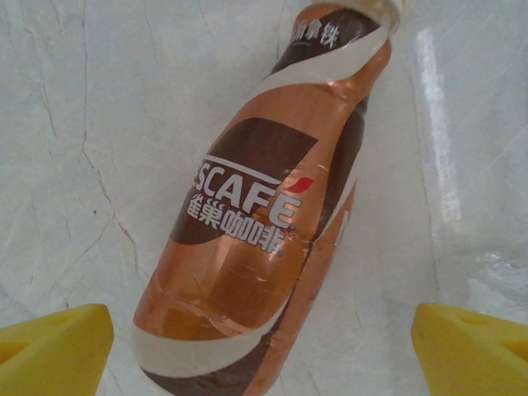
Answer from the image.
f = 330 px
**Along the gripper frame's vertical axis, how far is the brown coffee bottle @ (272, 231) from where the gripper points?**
0.9 in up

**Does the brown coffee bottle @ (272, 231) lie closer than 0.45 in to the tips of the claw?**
no

